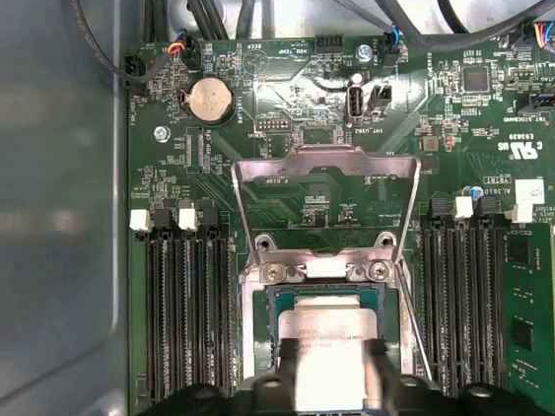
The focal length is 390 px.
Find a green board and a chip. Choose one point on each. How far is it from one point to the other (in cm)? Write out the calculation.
Green board: at (461, 112), depth ≈ 18.0 cm
Chip: at (474, 76), depth ≈ 18.0 cm
Gap in the image plane ≈ 1.8 cm
Depth gap = 18.0 − 18.0 = 0.0 cm
Distance = √(gap in the image plane² + depth gap²) = √(1.8² + 0.0²) = 1.8 cm
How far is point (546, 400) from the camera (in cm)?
14.5
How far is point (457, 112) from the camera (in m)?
0.180
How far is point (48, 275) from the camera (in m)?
0.130
